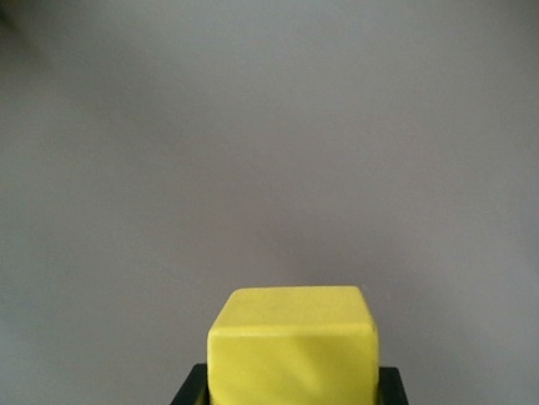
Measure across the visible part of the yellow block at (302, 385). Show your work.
Real size ≈ 4.8 cm
Opposite edges: (209, 389), (376, 383)
Size in pixels = √((376 - 209)² + (389 - 383)²) = 167 px
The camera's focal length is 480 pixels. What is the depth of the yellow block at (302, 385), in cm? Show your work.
Distance from the camera = focal length · real size / size in pixels = 480 · 4.8 / 167 = 13.8 cm
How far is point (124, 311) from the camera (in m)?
0.54
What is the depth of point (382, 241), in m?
0.52
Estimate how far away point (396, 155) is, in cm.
49.6
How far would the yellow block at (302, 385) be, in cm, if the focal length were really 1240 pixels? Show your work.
Distance from the camera = focal length · real size / size in pixels = 1240 · 4.8 / 167 = 35.6 cm
